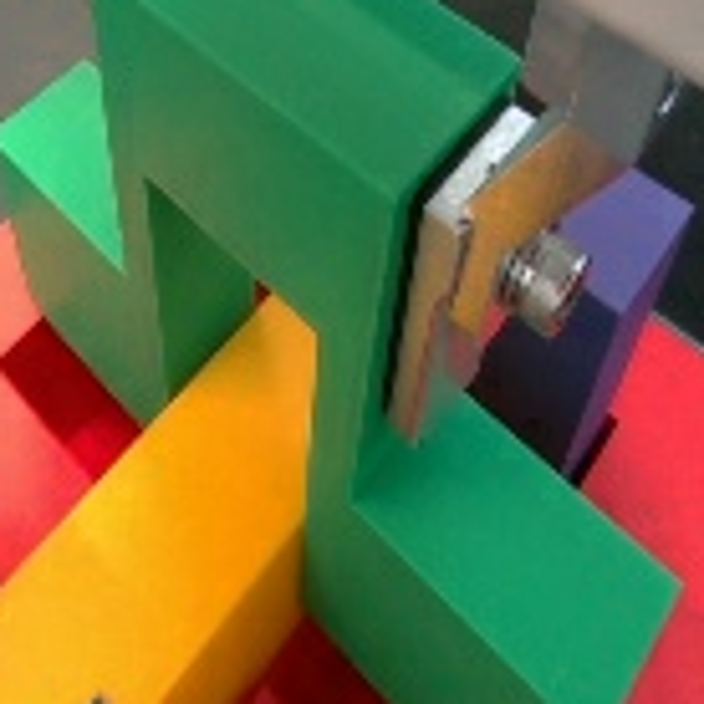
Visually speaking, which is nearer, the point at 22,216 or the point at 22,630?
the point at 22,630

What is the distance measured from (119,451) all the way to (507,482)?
14.5 cm

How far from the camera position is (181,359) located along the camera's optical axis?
0.593 ft

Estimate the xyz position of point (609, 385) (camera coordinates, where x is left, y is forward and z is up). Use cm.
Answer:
(-5.8, 19.0, -0.6)

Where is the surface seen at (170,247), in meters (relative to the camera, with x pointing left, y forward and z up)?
(0.037, 0.159, 0.016)

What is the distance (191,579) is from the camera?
0.152 metres

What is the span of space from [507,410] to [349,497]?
2.30 inches

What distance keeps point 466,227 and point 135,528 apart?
0.086m

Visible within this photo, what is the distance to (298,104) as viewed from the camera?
4.38 inches

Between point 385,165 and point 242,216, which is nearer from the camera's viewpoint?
point 385,165

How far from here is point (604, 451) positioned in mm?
212

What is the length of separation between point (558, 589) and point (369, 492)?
0.035 meters

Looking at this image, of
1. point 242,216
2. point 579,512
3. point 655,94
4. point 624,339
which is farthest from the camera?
point 624,339

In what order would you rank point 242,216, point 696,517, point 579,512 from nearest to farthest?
1. point 242,216
2. point 579,512
3. point 696,517

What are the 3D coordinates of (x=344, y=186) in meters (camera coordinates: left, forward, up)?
(0.001, 0.109, 0.017)

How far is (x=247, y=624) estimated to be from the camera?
160mm

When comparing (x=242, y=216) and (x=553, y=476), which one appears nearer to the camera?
(x=242, y=216)

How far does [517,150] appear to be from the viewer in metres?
0.107

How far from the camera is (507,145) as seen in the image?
113mm

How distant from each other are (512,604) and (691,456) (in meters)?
0.093

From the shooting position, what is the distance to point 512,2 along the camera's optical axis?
15.84 inches

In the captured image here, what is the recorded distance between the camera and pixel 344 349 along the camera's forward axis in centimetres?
12.6

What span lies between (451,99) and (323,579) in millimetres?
86
